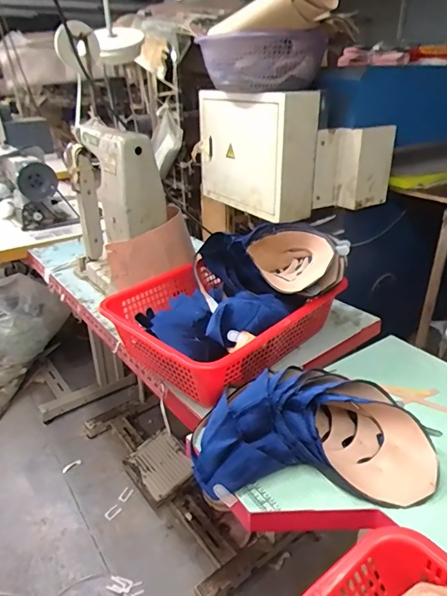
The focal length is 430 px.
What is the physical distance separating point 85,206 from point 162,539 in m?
0.976

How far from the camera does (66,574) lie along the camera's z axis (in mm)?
1180

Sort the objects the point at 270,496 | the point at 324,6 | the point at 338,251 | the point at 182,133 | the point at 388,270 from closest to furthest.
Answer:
the point at 270,496
the point at 338,251
the point at 324,6
the point at 388,270
the point at 182,133

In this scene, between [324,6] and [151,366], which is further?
[324,6]

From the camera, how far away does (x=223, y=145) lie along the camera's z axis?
4.827 feet

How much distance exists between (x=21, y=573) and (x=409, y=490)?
1128 mm

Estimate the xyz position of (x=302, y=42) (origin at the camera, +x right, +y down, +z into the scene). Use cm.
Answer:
(22.1, -71.0, 118.4)

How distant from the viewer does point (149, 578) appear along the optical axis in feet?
3.785

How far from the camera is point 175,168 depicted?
2550 millimetres

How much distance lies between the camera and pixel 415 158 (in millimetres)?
1876

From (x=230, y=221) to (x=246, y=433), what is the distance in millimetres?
1404

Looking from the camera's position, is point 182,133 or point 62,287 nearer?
point 62,287

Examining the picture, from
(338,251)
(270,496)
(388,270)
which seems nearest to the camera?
(270,496)

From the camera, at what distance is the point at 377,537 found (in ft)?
1.656

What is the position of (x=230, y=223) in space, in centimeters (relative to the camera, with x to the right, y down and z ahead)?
(3.0, -32.7, 187.6)

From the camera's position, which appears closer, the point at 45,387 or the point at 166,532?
the point at 166,532

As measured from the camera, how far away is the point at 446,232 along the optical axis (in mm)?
1289

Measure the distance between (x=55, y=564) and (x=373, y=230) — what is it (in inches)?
55.95

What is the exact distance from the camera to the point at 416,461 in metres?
0.568

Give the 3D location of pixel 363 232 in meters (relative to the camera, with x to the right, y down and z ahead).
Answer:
(0.479, -0.223, 1.455)

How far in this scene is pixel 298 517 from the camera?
53.5 centimetres

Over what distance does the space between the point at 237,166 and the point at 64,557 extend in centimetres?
131.7

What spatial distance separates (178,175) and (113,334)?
5.889ft
